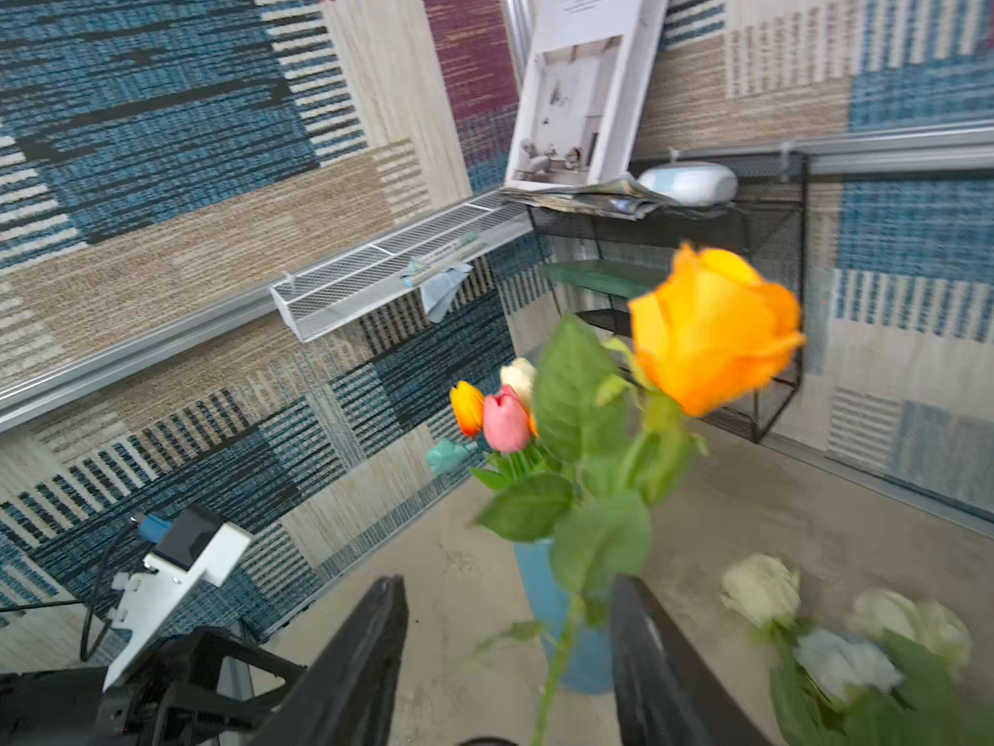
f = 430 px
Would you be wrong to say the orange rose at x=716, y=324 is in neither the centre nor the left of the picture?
No.
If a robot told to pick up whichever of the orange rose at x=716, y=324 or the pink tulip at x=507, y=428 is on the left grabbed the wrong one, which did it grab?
The orange rose.
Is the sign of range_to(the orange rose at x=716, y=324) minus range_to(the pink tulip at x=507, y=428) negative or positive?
Negative.
